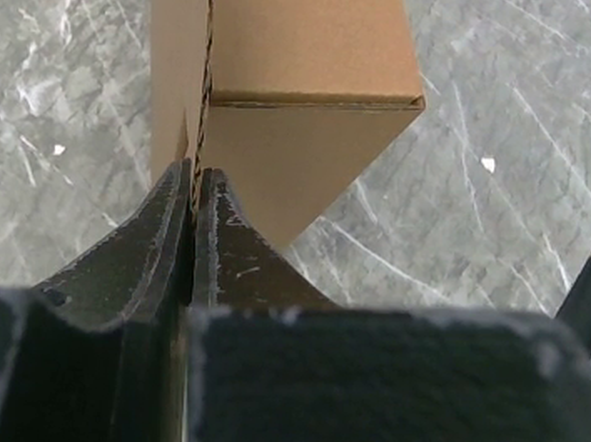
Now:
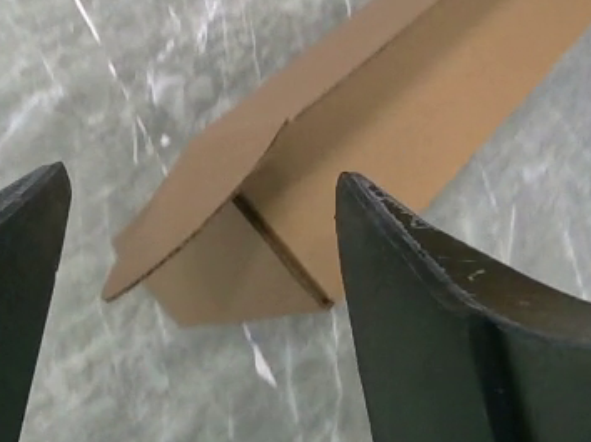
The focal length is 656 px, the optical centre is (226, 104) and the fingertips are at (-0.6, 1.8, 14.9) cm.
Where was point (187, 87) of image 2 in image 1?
[66, 84]
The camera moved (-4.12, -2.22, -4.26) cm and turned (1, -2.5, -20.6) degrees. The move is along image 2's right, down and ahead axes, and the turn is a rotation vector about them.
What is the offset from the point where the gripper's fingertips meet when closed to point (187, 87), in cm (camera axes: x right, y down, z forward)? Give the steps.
Match in image 1: (66, 84)
Lens distortion: small
With the camera's turn undone = (66, 84) rotated by (-1, 2.5, 20.6) degrees = (111, 46)
Disparity in x = 111 - 187 = -76 px
Pixels from centre = 111 - 226 = -115 px
Depth = (focal length · move right - pixels from centre · move ahead) / disparity = (656 · (-4.12) - (-115) · (-4.26)) / (-76) = (-2702.72 - 489.9) / (-76) = -3192.62 / (-76) = 42.0 cm
Right of the camera = (x - centre x) · depth / focal length = (187 - 226) · 42.0 / 656 = -2.5 cm
Down from the camera = (y - centre y) · depth / focal length = (87 - 104) · 42.0 / 656 = -1.1 cm
Offset = (right, down, depth) - fingertips = (-2.5, -1.1, 42.0) - (-0.6, 1.8, 14.9) = (-1.9, -2.9, 27.1) cm
Between the fingers? no
